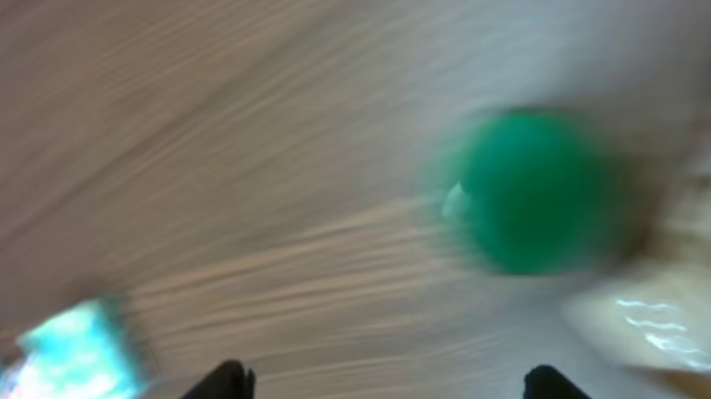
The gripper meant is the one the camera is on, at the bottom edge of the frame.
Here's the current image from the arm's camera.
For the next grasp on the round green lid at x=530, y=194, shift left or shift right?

I'd say right.

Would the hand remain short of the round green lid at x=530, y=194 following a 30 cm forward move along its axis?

no

